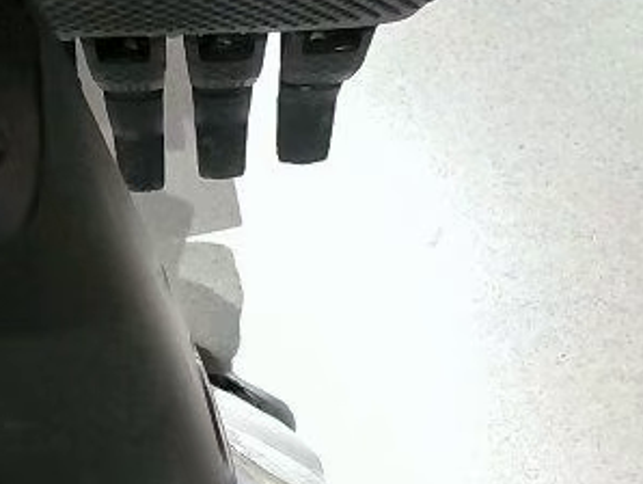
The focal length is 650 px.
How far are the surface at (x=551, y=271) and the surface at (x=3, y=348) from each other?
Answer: 629 mm
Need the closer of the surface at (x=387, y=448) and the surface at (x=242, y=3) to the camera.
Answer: the surface at (x=242, y=3)
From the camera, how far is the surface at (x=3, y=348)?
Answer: 57 mm
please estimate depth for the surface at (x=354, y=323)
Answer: 624 mm
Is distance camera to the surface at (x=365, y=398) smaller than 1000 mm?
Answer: yes
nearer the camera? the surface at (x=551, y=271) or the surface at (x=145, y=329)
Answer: the surface at (x=145, y=329)
